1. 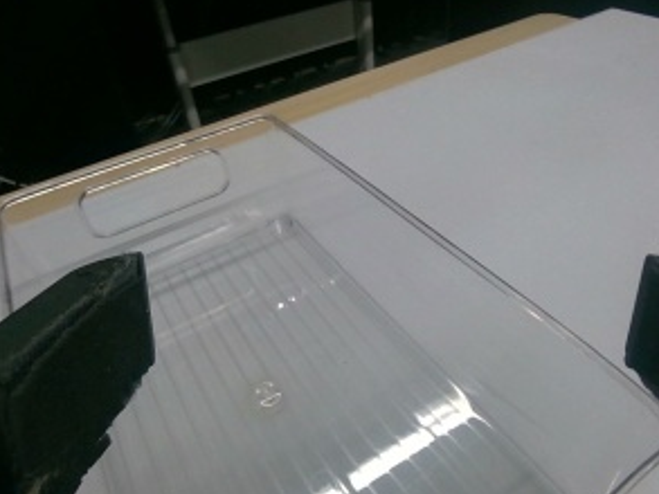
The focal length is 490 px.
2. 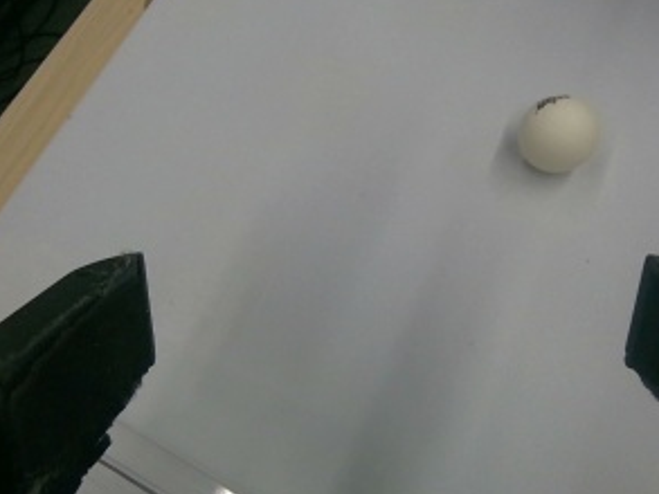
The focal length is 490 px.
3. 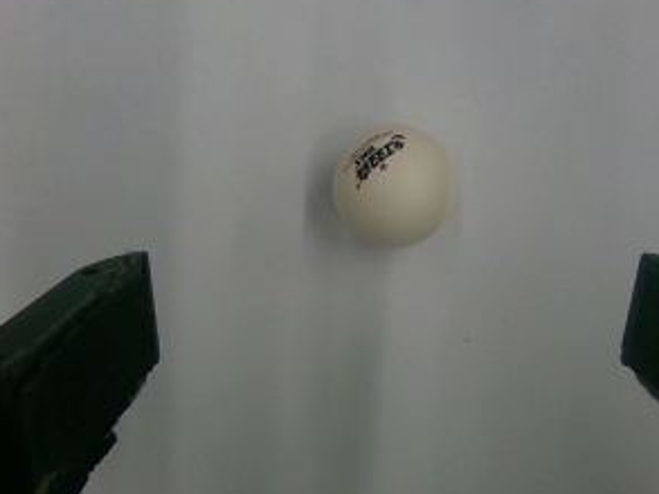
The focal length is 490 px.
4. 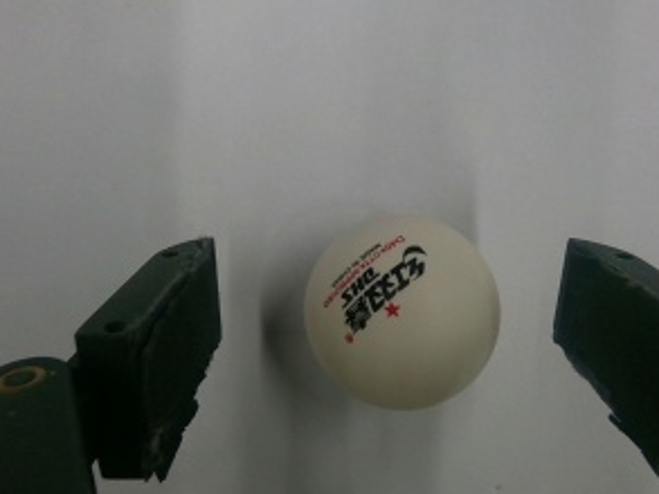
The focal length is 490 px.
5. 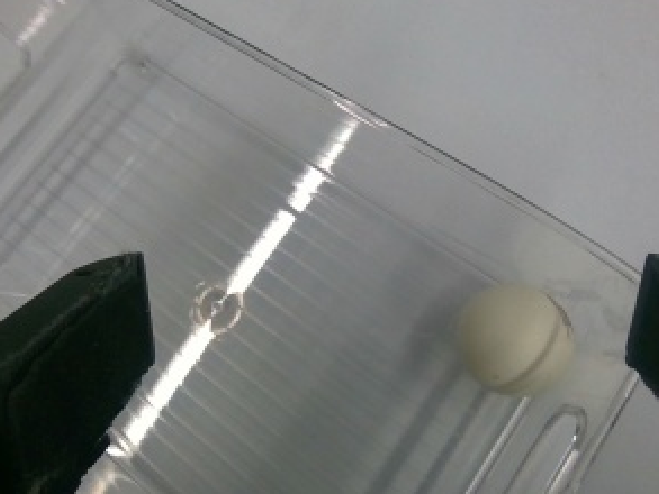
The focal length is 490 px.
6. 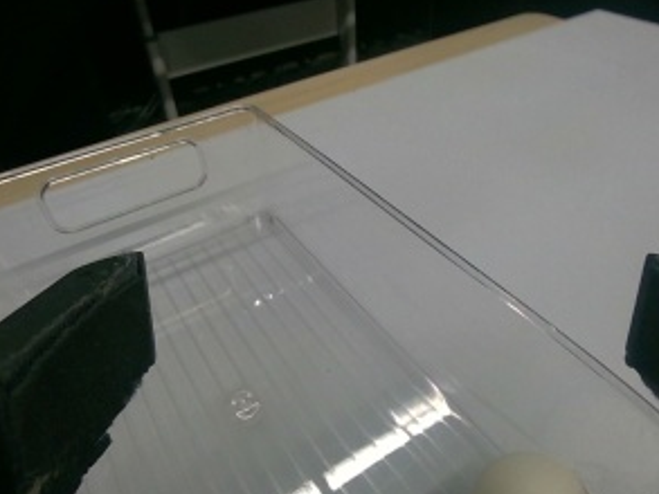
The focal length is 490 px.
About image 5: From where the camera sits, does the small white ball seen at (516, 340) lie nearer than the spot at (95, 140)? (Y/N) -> Y
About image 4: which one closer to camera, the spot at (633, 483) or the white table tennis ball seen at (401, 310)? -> the white table tennis ball seen at (401, 310)
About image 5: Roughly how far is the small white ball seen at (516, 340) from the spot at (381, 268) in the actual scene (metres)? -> 0.070 m
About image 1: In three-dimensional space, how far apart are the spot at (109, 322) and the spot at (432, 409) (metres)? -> 0.183 m
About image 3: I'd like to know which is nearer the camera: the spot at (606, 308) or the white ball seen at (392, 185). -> the white ball seen at (392, 185)
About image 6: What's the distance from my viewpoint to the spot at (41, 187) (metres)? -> 0.245 m
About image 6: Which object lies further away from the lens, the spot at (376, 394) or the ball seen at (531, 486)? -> the spot at (376, 394)
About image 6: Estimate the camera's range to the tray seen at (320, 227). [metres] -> 0.320 m
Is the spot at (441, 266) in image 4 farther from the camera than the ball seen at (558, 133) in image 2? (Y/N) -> N
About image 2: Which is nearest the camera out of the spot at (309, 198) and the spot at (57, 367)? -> the spot at (57, 367)
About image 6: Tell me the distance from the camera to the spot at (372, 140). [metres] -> 0.402 m
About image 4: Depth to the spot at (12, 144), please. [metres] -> 0.114 m
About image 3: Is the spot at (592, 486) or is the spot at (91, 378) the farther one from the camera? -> the spot at (592, 486)
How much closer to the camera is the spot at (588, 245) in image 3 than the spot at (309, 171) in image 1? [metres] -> 0.206 m
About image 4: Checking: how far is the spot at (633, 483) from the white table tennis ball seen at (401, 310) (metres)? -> 0.109 m
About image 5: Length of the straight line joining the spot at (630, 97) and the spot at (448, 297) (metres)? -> 0.125 m
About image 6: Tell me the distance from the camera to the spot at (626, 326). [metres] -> 0.246 m
